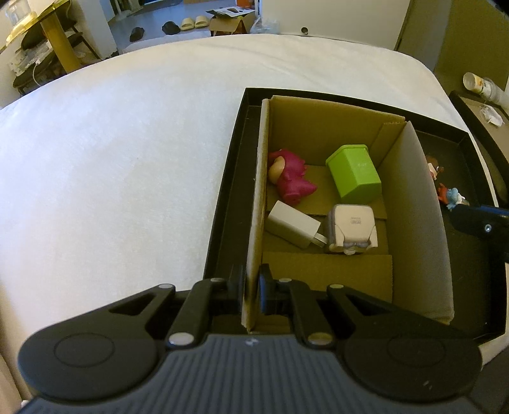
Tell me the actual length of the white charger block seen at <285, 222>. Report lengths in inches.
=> ~2.4 in
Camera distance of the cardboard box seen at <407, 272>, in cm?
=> ~18.0 cm
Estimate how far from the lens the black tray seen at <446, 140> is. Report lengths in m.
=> ~0.302 m
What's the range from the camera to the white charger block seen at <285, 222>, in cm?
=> ~21.0 cm
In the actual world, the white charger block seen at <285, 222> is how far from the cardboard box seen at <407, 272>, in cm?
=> ~12.7 cm
